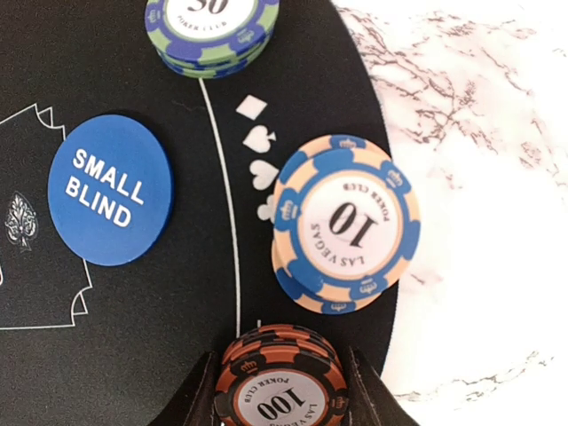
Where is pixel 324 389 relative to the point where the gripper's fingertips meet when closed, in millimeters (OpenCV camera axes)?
(12, -2, -18)

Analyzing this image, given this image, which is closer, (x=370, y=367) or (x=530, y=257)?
(x=370, y=367)

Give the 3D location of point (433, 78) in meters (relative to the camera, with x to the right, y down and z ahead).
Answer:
(0.057, -0.048, 0.095)

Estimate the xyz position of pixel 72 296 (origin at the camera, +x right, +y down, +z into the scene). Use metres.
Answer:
(-0.075, 0.031, 0.092)

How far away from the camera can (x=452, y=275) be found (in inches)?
3.86

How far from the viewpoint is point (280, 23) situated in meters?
0.090

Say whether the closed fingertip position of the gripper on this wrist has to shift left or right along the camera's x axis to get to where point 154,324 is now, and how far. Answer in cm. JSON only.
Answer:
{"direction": "left", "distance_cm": 4.2}

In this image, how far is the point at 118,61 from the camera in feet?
0.291

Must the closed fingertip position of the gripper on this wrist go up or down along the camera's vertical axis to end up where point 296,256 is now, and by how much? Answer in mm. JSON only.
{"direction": "up", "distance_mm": 40}

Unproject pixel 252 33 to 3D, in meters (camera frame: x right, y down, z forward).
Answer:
(-0.006, -0.048, 0.073)

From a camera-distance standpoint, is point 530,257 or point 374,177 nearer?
point 374,177

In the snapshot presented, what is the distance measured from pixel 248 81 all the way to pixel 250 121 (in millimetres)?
13

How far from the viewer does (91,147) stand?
8.7cm

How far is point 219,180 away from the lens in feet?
0.301

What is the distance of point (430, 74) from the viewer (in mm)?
94

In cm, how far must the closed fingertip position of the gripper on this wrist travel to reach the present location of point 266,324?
1.6

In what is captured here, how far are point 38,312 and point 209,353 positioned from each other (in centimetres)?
7.4

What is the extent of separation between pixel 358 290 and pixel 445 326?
53 mm

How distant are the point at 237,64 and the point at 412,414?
14.7 centimetres

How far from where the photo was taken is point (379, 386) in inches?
2.69

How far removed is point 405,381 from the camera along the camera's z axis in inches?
3.92

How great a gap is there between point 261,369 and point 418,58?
115 millimetres

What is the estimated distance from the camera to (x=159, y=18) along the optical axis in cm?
7.2

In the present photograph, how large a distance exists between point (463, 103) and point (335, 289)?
8.4 cm
